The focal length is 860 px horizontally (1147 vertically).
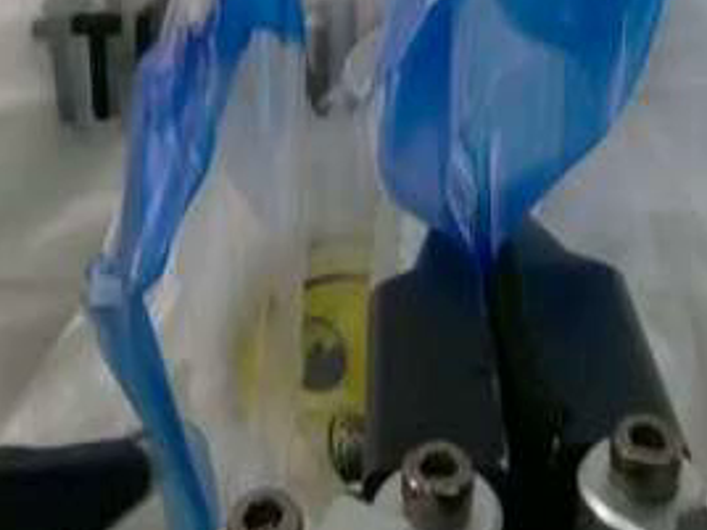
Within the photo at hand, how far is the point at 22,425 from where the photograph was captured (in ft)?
1.122

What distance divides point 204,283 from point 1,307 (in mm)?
84

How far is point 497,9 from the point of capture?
108mm

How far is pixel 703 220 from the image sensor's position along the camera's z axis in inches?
7.87

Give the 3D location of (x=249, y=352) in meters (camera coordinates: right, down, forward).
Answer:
(-0.037, 0.023, 0.311)

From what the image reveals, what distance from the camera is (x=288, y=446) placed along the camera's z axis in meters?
0.301

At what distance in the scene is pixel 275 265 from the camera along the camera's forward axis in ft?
1.003

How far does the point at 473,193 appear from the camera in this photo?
0.379ft

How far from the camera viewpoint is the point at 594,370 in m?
0.100

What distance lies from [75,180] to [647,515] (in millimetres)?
279

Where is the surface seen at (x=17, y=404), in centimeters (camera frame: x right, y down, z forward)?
(-13.2, 4.1, 34.3)

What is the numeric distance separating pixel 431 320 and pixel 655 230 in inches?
4.74

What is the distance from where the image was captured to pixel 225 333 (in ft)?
1.032

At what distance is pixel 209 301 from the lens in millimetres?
318

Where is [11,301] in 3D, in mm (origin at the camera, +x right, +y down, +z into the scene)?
(-132, 11, 336)
